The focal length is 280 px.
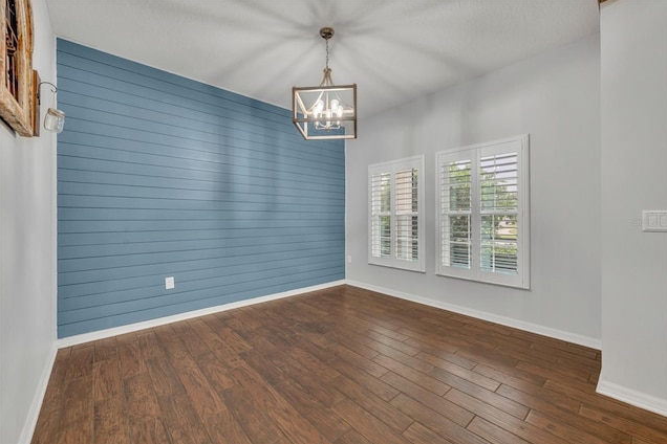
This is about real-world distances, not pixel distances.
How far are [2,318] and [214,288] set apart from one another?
236 cm

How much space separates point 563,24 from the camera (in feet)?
7.95

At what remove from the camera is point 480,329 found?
2.96 meters

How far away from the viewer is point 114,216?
2.84 meters

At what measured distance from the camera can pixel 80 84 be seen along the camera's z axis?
2.68m

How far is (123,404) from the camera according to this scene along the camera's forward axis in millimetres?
1806

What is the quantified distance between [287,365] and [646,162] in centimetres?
282

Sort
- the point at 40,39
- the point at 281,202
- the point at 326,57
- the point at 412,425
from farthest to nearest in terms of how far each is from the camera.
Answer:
the point at 281,202
the point at 326,57
the point at 40,39
the point at 412,425

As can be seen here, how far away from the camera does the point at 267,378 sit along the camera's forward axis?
6.82ft

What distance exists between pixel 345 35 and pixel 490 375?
307cm

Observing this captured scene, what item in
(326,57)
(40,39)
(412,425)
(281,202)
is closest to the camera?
(412,425)

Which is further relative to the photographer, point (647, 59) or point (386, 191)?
point (386, 191)

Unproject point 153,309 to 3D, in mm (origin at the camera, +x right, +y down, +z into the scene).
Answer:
(-1948, 948, 3073)

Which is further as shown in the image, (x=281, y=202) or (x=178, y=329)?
(x=281, y=202)

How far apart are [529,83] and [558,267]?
1902 mm

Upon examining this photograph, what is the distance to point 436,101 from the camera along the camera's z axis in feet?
12.1

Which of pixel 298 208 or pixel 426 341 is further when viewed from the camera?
pixel 298 208

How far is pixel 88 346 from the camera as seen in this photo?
261cm

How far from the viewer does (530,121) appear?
2.91 meters

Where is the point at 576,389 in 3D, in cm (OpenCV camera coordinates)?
(165, 114, 192)

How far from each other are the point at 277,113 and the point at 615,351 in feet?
14.1

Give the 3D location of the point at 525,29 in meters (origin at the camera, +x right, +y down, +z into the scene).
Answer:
(1.70, -1.70, 2.50)

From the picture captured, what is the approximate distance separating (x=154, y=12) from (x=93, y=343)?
2.97 meters
